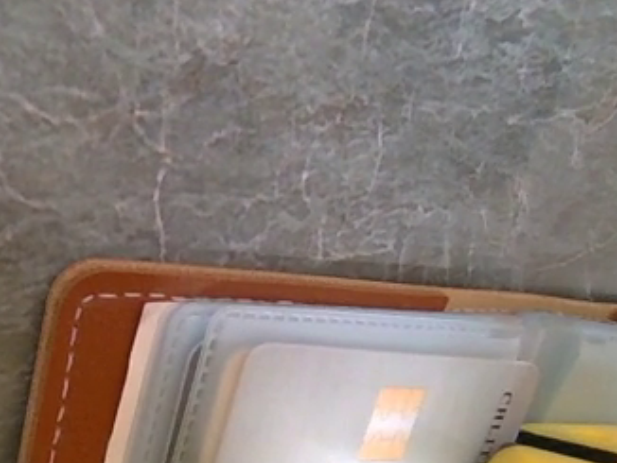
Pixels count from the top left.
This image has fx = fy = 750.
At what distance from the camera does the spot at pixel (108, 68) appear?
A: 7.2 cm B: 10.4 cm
A
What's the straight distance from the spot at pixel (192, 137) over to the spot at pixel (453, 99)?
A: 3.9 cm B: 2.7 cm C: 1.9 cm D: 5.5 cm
A
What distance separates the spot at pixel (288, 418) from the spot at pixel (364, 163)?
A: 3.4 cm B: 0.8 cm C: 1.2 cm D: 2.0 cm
A
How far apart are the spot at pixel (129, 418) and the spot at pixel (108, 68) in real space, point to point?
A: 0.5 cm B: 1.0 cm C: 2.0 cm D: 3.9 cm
D
